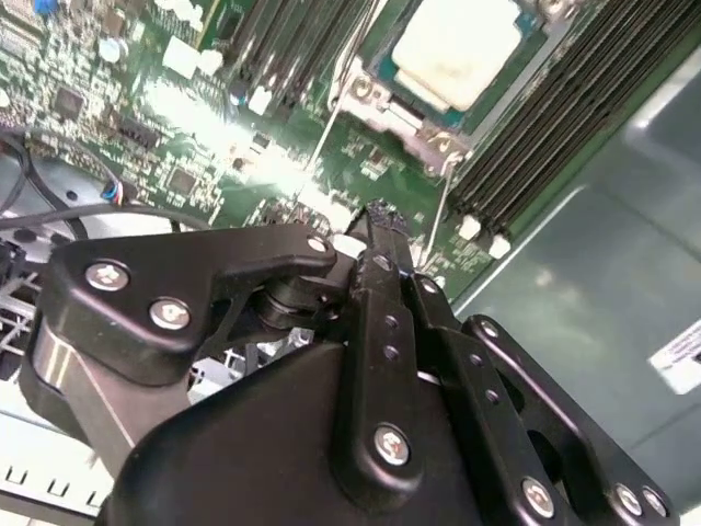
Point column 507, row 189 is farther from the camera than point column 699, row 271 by 0.072 metres.
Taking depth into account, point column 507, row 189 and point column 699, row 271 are 0.091 metres apart.
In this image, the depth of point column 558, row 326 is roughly 0.185 metres.
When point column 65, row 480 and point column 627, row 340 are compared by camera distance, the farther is point column 65, row 480.
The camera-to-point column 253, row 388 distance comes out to 0.068 metres.
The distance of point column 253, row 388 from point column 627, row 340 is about 0.145 metres.
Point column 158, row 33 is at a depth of 0.181 metres.
